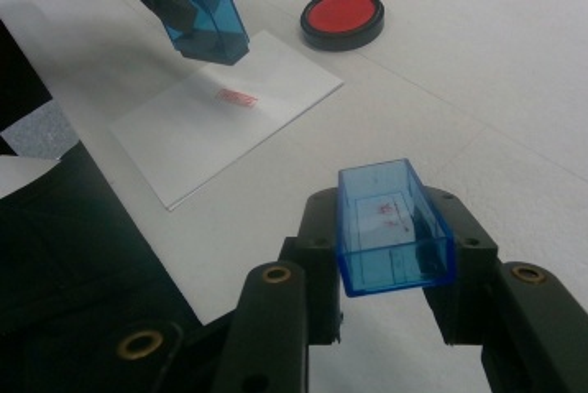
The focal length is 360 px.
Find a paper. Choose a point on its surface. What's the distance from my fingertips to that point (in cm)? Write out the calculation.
Where the fingertips would meet: pixel (375, 217), depth ≈ 11.2 cm
Paper: pixel (192, 130), depth ≈ 25.5 cm
Ahead = object depth - fingertip depth = 25.5 - 11.2 = 14.3 cm
Right of the fingertips ≈ -12.0 cm
Down from the fingertips ≈ -5.4 cm
Straight-line distance = √(ahead² + right² + down²) = √(14.3² + (-12.0)² + (-5.4)²) = 19.4 cm
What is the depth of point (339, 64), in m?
0.274
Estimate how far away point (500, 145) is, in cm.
21.7
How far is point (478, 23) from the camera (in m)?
0.281
